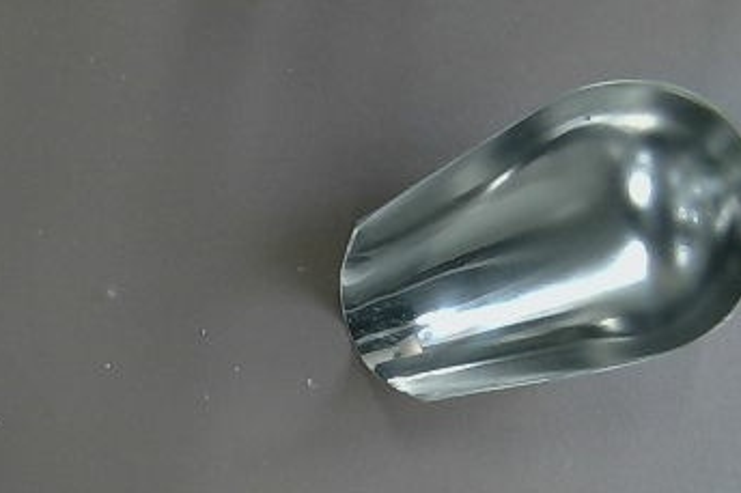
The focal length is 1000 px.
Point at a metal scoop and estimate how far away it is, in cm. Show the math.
Pixel: (556, 246)
Endpoints: (609, 82), (725, 315)
Size in the image = sqrt((725 - 609)^2 + (315 - 82)^2) = 260 px
Real size: about 9.1 cm
Distance from the camera = focal length * real size / size in the image = 1000 * 9.1 / 260 = 35.0 cm
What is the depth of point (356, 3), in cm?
38.7
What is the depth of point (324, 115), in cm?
38.3
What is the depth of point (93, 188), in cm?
37.6
